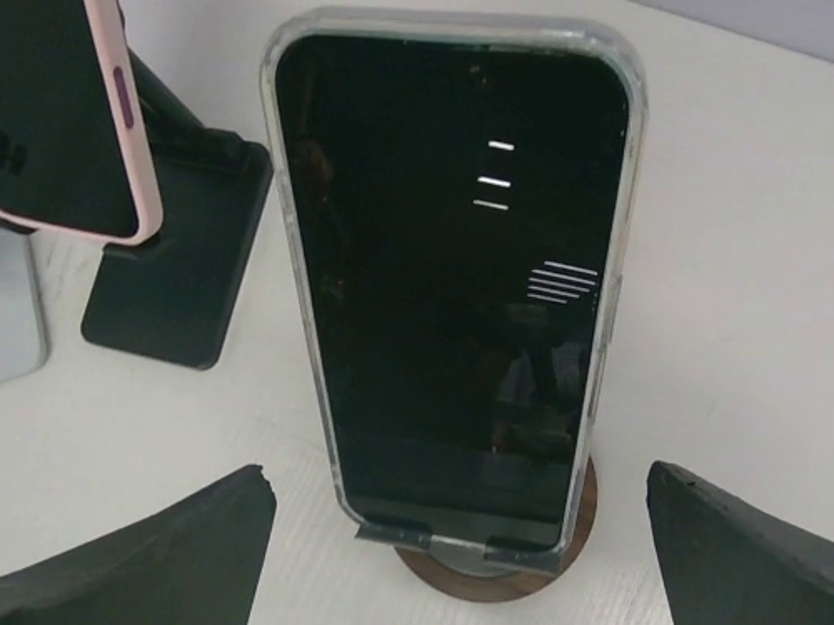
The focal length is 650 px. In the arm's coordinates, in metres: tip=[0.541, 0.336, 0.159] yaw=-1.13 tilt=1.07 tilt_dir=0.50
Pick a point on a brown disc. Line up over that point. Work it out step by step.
Brown disc: pixel (514, 585)
Going straight down, the gripper lands at: (476, 490)
Offset right in the picture ≈ 0.006 m
Offset up in the picture ≈ -0.034 m
Picture right, in the arm's axes = (cos(yaw), sin(yaw)) = (cos(-1.13), sin(-1.13)) = (0.427, -0.904)
Picture up, in the arm's axes = (-sin(yaw), cos(yaw)) = (0.904, 0.427)
Move = offset right × picture right + offset up × picture up = 0.006 × (0.427, -0.904) + (-0.034) × (0.904, 0.427) = (-0.028, -0.020) m
Target = tip + move = (0.541, 0.336) + (-0.028, -0.020) = (0.513, 0.316) m
Distance to move = √((-0.028)² + (-0.020)²) = 0.034 m
Lined up before the move (within 0.02 m)? 0.034 ≥ 0.02, so no
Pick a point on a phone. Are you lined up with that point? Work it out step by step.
Phone: pixel (454, 160)
Going straight down, the gripper lands at: (476, 490)
Offset right in the picture ≈ 0.004 m
Offset up in the picture ≈ 0.059 m
Picture right, in the arm's axes = (cos(yaw), sin(yaw)) = (cos(-1.13), sin(-1.13)) = (0.427, -0.904)
Picture up, in the arm's axes = (-sin(yaw), cos(yaw)) = (0.904, 0.427)
Move = offset right × picture right + offset up × picture up = 0.004 × (0.427, -0.904) + 0.059 × (0.904, 0.427) = (0.055, 0.022) m
Target = tip + move = (0.541, 0.336) + (0.055, 0.022) = (0.596, 0.358) m
Distance to move = √(0.055² + 0.022²) = 0.059 m
Lined up (within 0.02 m)? 0.059 ≥ 0.02, so no
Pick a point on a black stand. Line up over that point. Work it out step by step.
Black stand: pixel (165, 294)
Going straight down, the gripper lands at: (476, 490)
Offset right in the picture ≈ -0.157 m
Offset up in the picture ≈ 0.099 m
Picture right, in the arm's axes = (cos(yaw), sin(yaw)) = (cos(-1.13), sin(-1.13)) = (0.427, -0.904)
Picture up, in the arm's axes = (-sin(yaw), cos(yaw)) = (0.904, 0.427)
Move = offset right × picture right + offset up × picture up = -0.157 × (0.427, -0.904) + 0.099 × (0.904, 0.427) = (0.022, 0.184) m
Target = tip + move = (0.541, 0.336) + (0.022, 0.184) = (0.563, 0.520) m
Distance to move = √(0.022² + 0.184²) = 0.185 m
Lined up before the move (within 0.02 m)? 0.185 ≥ 0.02, so no
